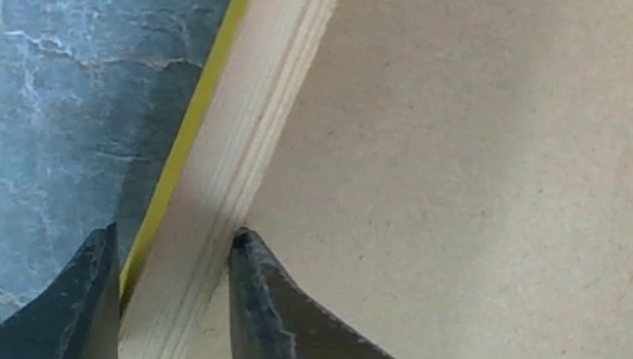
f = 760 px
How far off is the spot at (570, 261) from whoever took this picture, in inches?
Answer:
6.9 inches
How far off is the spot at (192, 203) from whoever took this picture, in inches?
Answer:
5.7 inches
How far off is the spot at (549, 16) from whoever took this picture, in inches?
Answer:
6.3 inches
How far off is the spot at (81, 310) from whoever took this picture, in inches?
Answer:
3.8 inches
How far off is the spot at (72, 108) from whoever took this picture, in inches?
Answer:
5.9 inches
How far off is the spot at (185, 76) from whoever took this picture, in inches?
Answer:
6.0 inches
